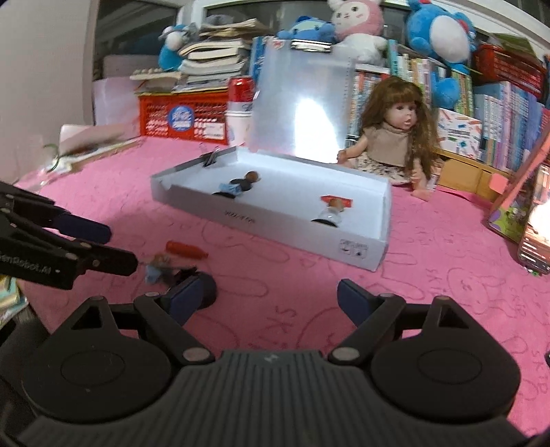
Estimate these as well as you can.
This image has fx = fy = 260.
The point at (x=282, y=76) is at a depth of 548 millimeters.
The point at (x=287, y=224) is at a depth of 254 millimeters.
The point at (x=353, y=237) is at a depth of 229 millimeters.
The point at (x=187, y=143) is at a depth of 660 millimeters.
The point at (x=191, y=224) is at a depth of 288 millimeters.
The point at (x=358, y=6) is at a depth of 486 millimeters.
